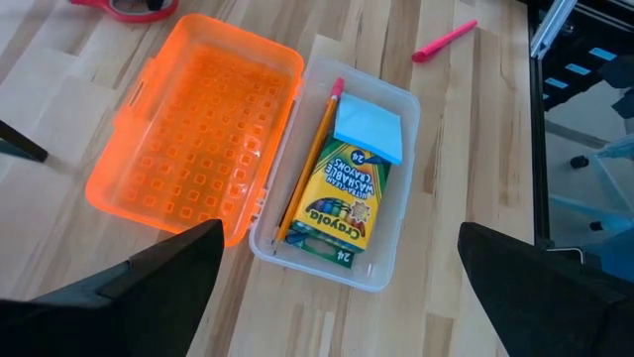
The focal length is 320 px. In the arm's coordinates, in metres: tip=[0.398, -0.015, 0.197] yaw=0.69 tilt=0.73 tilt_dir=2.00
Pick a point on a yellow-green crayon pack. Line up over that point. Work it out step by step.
Yellow-green crayon pack: at (338, 208)
Spot straight below the gripper: (280, 276)
Offset right in the picture ≈ 0.048 m
Offset up in the picture ≈ 0.059 m
Picture right, in the arm's axes = (cos(yaw), sin(yaw)) = (cos(0.69), sin(0.69)) = (0.771, 0.637)
Picture up, in the arm's axes = (-sin(yaw), cos(yaw)) = (-0.637, 0.771)
Move = offset right × picture right + offset up × picture up = 0.048 × (0.771, 0.637) + 0.059 × (-0.637, 0.771) = (-0.001, 0.076) m
Target = tip + move = (0.398, -0.015) + (-0.001, 0.076) = (0.397, 0.061) m
Length of the move = √((-0.001)² + 0.076²) = 0.076 m
Lined up to begin with (within 0.02 m)? 0.076 ≥ 0.02, so no
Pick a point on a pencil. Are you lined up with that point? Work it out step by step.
Pencil: at (340, 83)
Spot straight below the gripper: (280, 276)
Offset right in the picture ≈ 0.056 m
Offset up in the picture ≈ 0.208 m
Picture right, in the arm's axes = (cos(yaw), sin(yaw)) = (cos(0.69), sin(0.69)) = (0.771, 0.637)
Picture up, in the arm's axes = (-sin(yaw), cos(yaw)) = (-0.637, 0.771)
Move = offset right × picture right + offset up × picture up = 0.056 × (0.771, 0.637) + 0.208 × (-0.637, 0.771) = (-0.089, 0.196) m
Target = tip + move = (0.398, -0.015) + (-0.089, 0.196) = (0.309, 0.181) m
Length of the move = √((-0.089)² + 0.196²) = 0.215 m
Lined up (within 0.02 m)? 0.215 ≥ 0.02, so no
